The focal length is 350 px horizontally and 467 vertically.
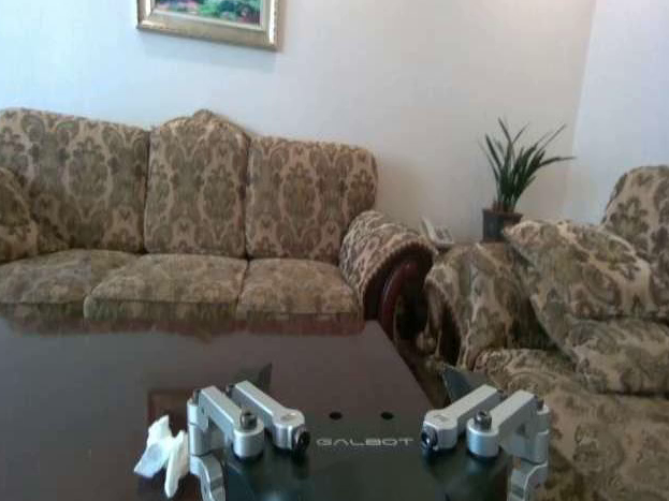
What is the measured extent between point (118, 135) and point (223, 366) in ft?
5.014

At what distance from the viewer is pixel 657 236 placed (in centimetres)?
124.2

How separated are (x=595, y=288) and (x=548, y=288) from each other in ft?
0.479

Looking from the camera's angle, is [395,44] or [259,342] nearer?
[259,342]

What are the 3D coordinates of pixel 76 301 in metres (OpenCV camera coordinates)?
(-0.979, 0.147, 1.314)

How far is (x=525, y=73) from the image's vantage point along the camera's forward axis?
2.485m

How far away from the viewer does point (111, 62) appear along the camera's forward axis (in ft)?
6.735

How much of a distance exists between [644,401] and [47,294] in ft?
6.350

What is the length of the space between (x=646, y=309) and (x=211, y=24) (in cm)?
231.5

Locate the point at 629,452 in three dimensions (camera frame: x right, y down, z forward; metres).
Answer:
(0.635, 0.326, 0.738)

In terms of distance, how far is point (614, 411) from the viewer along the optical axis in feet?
2.780

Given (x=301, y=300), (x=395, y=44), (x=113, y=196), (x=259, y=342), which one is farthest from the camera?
(x=395, y=44)

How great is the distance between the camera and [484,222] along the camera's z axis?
7.998 ft

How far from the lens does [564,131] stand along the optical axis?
260.0 centimetres

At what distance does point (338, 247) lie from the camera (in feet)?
6.648

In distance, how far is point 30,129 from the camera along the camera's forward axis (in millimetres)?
1772

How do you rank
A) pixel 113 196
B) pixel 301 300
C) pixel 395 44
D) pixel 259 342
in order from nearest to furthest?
pixel 259 342 < pixel 301 300 < pixel 113 196 < pixel 395 44

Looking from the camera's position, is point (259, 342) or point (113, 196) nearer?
point (259, 342)

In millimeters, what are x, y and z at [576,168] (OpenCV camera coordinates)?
(1834, -464, 2634)

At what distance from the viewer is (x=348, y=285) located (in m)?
1.620

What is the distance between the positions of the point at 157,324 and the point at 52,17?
1869mm

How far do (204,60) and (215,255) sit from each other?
36.81 inches
